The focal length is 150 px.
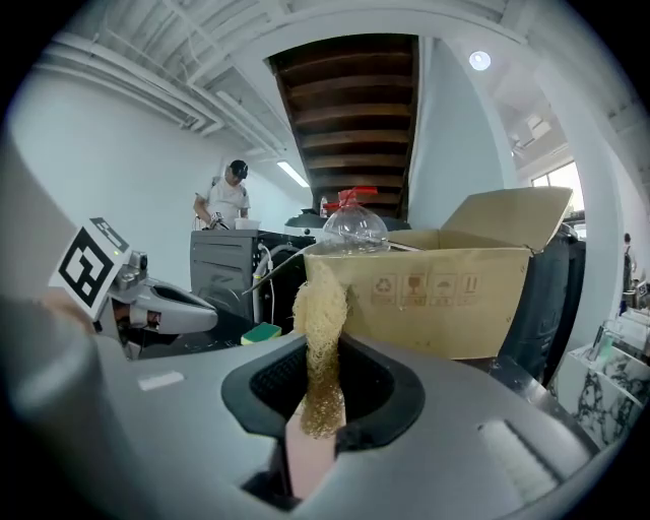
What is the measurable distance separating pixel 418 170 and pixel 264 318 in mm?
1943

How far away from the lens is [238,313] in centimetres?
61.5

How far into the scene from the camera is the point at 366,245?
461mm

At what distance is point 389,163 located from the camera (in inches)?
57.32

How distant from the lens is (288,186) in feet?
11.549

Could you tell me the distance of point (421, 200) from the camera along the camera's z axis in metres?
1.351

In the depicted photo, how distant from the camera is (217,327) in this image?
36.2 cm

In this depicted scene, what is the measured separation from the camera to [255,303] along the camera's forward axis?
1.905 feet

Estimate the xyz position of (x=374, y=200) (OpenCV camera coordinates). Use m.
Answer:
(0.620, -0.770, 1.941)

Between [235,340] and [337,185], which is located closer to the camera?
[235,340]

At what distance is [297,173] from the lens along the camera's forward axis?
2847mm

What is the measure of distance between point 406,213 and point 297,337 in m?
2.346

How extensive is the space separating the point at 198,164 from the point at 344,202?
2384mm

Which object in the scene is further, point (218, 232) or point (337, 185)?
point (337, 185)

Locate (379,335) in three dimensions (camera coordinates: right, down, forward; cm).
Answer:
(11.9, 18.0, 32.4)

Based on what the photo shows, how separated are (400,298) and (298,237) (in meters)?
0.714

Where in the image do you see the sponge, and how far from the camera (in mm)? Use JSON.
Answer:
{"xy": [323, 326], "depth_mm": 89}

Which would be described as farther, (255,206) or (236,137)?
(255,206)
